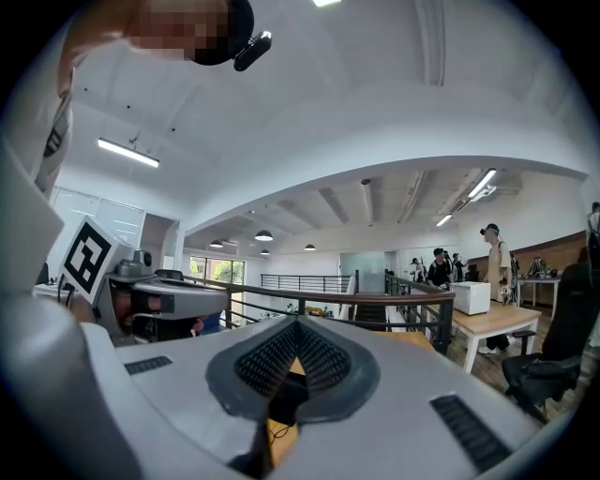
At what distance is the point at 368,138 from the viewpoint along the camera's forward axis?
3.783ft

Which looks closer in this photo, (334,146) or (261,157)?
(334,146)

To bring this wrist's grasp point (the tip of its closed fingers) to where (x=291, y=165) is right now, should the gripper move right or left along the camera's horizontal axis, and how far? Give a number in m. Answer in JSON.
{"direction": "left", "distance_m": 0.105}

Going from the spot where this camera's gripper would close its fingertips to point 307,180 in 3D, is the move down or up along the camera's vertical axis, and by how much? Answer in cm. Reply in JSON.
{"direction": "up", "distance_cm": 72.5}

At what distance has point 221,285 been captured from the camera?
1.894 metres

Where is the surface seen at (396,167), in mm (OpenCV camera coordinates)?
(871, -709, 1048)

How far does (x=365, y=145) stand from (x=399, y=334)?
1.635m

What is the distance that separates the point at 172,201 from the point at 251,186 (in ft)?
7.854

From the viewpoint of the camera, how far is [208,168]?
2.787 meters

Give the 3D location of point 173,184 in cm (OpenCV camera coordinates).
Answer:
(-301.6, -145.5, 255.2)

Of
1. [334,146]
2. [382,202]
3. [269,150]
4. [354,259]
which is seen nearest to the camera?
[334,146]

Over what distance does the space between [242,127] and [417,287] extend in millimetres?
3700

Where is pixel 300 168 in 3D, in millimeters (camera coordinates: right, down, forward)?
(1, -871, 1486)

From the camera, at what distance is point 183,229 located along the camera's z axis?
108.94 inches

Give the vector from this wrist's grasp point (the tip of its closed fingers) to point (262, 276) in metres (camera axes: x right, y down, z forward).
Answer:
(-2.091, 1.693, 7.593)

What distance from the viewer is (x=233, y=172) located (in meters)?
2.237

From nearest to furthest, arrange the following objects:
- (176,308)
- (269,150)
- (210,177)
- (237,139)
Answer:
(176,308), (269,150), (237,139), (210,177)

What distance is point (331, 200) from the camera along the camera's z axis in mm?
4462

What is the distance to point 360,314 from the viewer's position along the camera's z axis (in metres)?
5.011

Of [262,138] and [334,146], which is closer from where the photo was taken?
[334,146]

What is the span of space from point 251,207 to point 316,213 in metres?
3.652

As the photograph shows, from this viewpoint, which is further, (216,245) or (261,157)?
(216,245)

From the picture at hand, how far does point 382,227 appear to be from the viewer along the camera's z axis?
221.06 inches

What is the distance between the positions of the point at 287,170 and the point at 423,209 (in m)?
5.164

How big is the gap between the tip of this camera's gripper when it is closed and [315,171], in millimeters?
1523

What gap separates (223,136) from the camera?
6.863ft

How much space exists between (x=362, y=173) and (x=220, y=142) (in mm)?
2746
